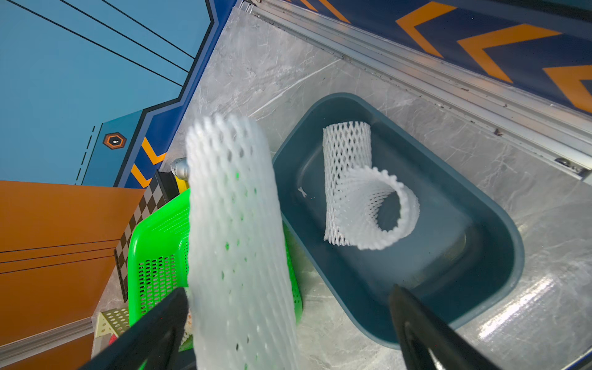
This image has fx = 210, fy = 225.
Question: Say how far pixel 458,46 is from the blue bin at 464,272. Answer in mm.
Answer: 242 mm

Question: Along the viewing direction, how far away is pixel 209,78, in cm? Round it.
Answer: 51 cm

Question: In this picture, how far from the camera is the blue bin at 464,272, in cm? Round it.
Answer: 21 cm

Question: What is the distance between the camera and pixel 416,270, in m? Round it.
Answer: 0.24 m

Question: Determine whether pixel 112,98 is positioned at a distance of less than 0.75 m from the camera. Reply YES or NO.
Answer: YES

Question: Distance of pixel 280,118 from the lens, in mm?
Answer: 373 mm

